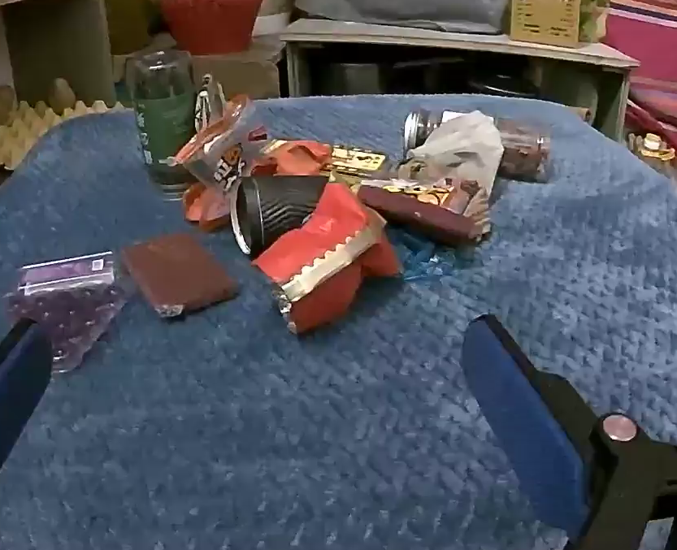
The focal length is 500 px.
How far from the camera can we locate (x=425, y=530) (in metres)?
0.199

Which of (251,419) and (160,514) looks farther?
(251,419)

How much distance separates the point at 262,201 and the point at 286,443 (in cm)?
17.0

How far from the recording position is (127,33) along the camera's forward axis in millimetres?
956

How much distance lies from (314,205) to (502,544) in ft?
0.800

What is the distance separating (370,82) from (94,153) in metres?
0.729

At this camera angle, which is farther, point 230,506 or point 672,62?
point 672,62

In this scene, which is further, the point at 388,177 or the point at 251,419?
the point at 388,177

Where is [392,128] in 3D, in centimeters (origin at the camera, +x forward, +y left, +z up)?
(57.5, -6.6, 17.0)

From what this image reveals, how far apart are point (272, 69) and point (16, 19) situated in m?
0.587

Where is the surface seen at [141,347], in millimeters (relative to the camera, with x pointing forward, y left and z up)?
(284, 116, -47)

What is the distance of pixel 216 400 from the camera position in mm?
257

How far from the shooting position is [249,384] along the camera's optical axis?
0.267 m

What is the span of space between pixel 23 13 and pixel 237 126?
0.857 m

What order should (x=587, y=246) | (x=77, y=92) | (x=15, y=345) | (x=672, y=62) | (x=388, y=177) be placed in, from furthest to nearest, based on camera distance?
(x=672, y=62), (x=77, y=92), (x=388, y=177), (x=587, y=246), (x=15, y=345)

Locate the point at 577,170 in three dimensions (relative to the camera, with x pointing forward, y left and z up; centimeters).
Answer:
(49.5, -26.3, 10.1)

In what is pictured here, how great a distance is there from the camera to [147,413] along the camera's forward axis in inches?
9.61

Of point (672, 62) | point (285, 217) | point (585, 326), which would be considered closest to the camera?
point (585, 326)

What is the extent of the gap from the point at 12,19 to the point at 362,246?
1016mm

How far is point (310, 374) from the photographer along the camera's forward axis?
0.276 meters

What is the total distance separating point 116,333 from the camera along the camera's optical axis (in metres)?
0.293

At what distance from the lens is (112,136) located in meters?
0.543

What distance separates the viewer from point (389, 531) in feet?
0.653
